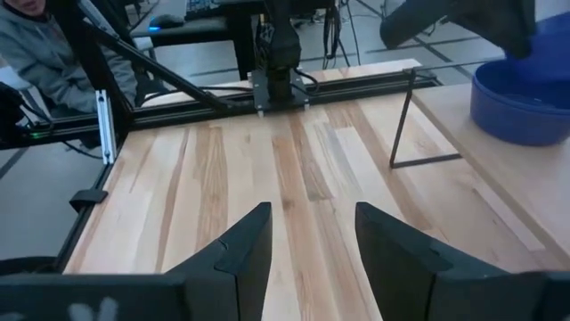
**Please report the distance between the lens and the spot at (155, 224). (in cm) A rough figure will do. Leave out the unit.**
45

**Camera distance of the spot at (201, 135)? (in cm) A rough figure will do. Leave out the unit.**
62

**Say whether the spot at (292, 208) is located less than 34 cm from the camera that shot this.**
nope

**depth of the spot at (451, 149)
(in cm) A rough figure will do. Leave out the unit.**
52

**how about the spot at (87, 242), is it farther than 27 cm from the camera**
yep

